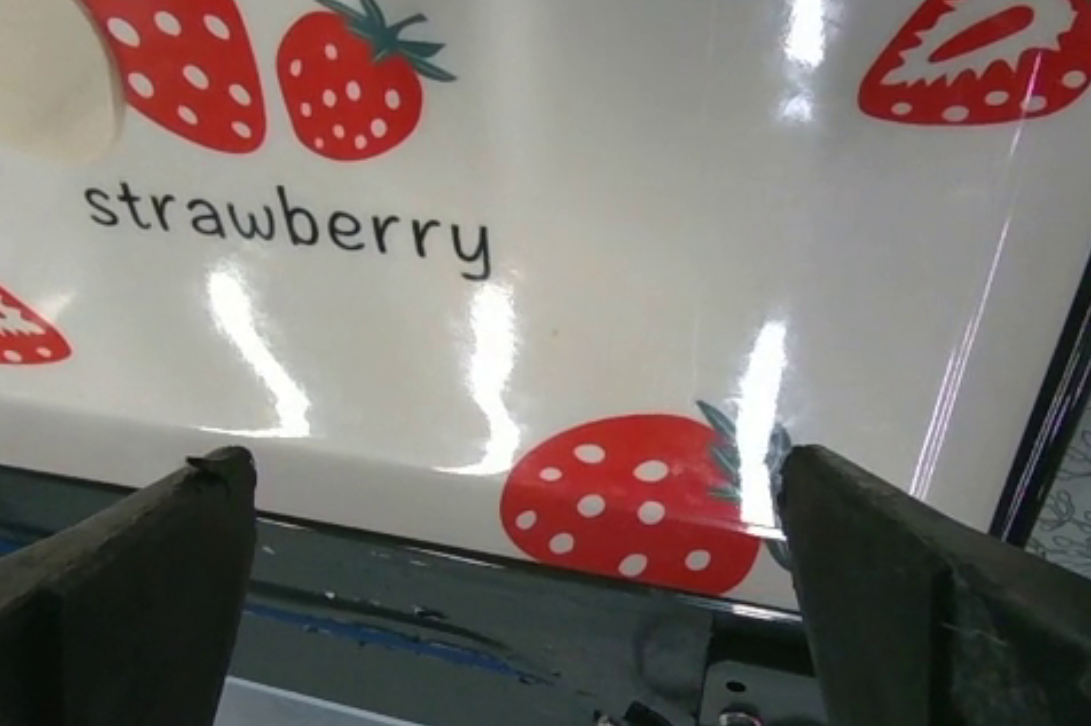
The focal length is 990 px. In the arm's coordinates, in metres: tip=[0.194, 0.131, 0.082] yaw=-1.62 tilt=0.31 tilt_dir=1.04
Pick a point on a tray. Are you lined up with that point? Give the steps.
Tray: at (686, 223)
Going straight down, the gripper lands at: (623, 190)
Error right in the image ≈ 0.014 m
Error up in the image ≈ -0.005 m
Image right, in the arm's axes = (cos(yaw), sin(yaw)) = (cos(-1.62), sin(-1.62)) = (-0.049, -0.999)
Image up, in the arm's axes = (-sin(yaw), cos(yaw)) = (0.999, -0.049)
Move = error right × image right + error up × image up = 0.014 × (-0.049, -0.999) + (-0.005) × (0.999, -0.049) = (-0.006, -0.014) m
Goal = tip + move = (0.194, 0.131) + (-0.006, -0.014) = (0.188, 0.117) m
Length of the move = √((-0.006)² + (-0.014)²) = 0.015 m
Lined up (within 0.02 m)? 0.015 < 0.02, so yes
